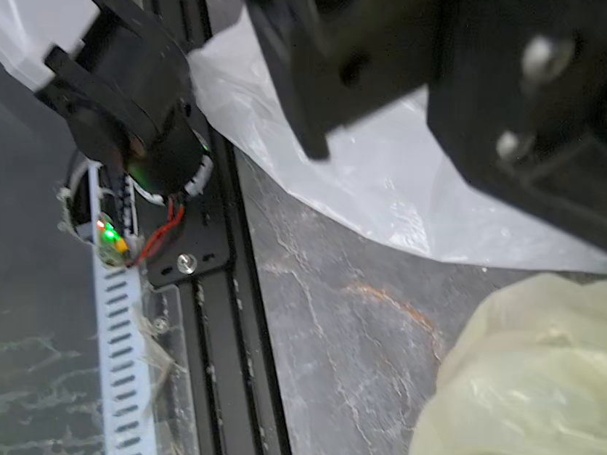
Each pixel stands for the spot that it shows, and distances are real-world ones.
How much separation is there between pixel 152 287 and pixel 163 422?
0.10 meters

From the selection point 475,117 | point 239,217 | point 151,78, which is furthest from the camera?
point 239,217

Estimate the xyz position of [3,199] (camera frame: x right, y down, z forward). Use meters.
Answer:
(-0.271, -0.021, 0.497)

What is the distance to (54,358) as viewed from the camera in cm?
41.2

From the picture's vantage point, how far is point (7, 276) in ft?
1.50

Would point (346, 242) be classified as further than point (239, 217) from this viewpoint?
No

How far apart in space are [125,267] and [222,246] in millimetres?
84

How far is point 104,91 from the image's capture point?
32.8 cm

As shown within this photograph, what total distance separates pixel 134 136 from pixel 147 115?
19 mm

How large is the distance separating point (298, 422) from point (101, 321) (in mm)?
182

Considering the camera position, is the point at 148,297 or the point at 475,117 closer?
the point at 475,117

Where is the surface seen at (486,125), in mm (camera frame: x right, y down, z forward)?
(32, -16, 83)

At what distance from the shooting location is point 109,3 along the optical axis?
33.2 centimetres

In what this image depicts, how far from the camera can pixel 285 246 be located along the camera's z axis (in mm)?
410

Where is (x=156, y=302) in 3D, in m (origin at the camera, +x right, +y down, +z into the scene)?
(-0.116, 0.059, 0.412)

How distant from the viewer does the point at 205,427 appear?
1.178 ft

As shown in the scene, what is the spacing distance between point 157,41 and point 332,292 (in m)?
0.20

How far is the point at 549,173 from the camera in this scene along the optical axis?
8.5 cm

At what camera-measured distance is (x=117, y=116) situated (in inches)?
13.24

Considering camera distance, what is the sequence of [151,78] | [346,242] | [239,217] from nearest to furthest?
[151,78], [346,242], [239,217]

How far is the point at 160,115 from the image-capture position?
0.36 metres

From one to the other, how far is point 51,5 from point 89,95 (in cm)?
4.7
